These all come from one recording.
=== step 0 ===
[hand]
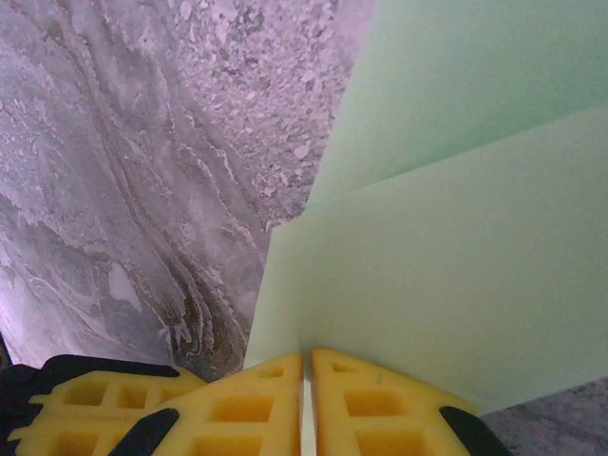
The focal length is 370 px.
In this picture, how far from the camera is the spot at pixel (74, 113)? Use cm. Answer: roughly 12.9 cm
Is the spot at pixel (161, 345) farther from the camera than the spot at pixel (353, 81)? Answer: yep
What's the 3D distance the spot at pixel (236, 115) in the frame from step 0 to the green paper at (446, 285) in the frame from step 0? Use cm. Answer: roughly 6.0 cm
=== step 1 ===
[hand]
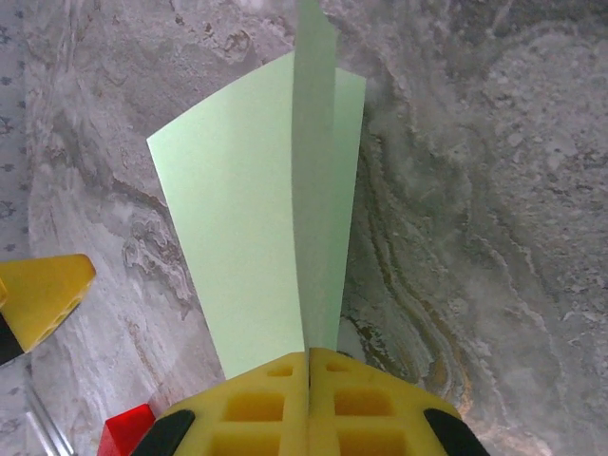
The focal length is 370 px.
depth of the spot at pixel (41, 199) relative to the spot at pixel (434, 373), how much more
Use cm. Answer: roughly 32.1 cm
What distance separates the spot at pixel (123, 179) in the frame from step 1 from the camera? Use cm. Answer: roughly 29.9 cm
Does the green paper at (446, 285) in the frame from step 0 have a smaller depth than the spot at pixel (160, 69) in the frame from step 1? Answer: yep
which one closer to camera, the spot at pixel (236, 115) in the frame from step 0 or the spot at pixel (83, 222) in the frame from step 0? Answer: the spot at pixel (236, 115) in the frame from step 0
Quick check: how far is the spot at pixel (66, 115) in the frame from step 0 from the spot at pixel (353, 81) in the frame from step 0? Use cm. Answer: roughly 11.6 cm
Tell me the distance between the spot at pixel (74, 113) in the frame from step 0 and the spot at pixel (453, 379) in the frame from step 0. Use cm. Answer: roughly 14.2 cm
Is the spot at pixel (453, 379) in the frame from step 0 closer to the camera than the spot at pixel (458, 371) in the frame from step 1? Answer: yep
